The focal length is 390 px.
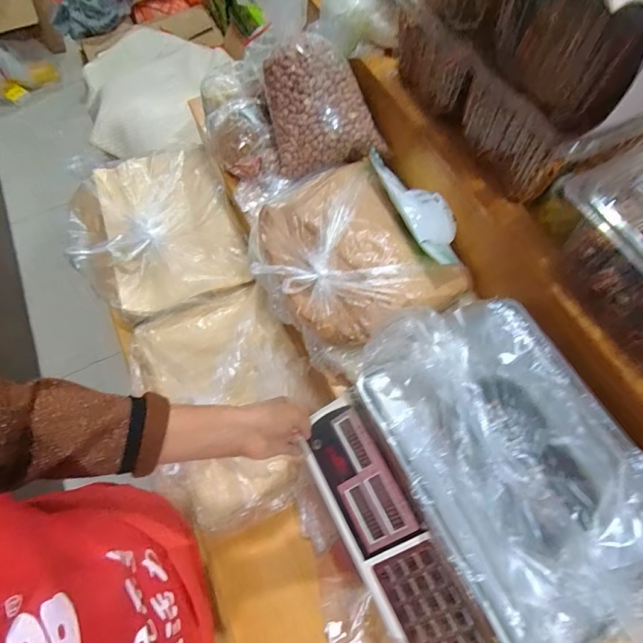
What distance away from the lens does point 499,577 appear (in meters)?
0.405

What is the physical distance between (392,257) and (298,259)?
0.143 m

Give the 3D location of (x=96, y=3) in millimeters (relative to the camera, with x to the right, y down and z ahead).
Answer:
(-912, -1288, 1569)

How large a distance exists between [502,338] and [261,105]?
0.618 m

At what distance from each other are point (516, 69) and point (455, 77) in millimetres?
107

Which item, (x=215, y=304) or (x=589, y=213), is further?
(x=215, y=304)

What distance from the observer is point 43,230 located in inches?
62.52

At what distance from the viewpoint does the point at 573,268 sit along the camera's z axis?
1.558 ft

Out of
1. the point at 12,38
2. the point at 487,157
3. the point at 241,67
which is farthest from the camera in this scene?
the point at 12,38

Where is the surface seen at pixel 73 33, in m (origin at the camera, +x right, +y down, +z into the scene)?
(-1.018, -1.184, 1.592)

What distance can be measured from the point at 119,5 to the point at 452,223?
195.8cm

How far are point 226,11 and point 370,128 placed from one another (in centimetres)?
126.6

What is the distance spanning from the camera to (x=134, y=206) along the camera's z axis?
847 mm

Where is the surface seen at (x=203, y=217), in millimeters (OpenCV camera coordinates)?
(-241, -212, 791)

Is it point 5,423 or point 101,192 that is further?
point 101,192

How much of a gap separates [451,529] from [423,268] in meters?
0.341

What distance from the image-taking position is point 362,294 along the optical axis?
56.7 cm

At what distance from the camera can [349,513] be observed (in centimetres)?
49.2

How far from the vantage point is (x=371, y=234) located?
0.585 meters

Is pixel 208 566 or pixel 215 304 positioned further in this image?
pixel 215 304

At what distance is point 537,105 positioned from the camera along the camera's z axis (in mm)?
464

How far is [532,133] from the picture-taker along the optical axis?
47.9 cm

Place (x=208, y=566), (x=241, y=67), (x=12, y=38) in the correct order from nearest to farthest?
(x=208, y=566) < (x=241, y=67) < (x=12, y=38)
